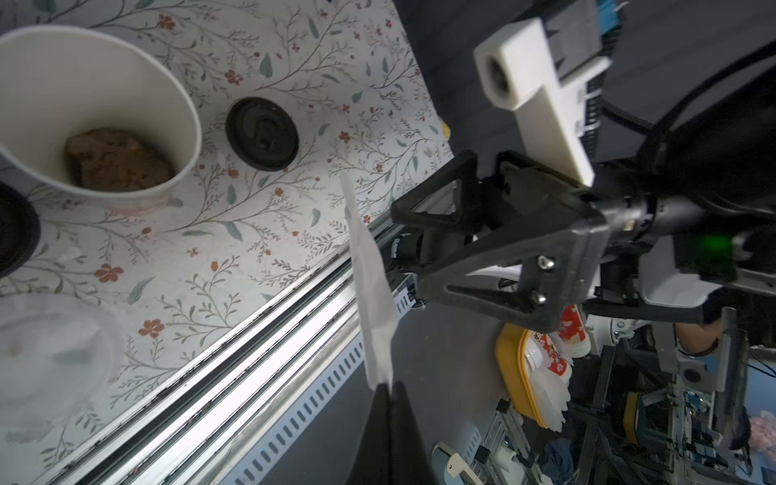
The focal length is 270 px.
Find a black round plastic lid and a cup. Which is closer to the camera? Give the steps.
Black round plastic lid: at (262, 135), depth ≈ 34.4 cm
Cup: at (79, 81), depth ≈ 16.9 cm
Comparison: 16.9 < 34.4
Closer to the camera: cup
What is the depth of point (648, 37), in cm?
39.2
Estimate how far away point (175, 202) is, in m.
0.301
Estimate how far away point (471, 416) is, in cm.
59.3
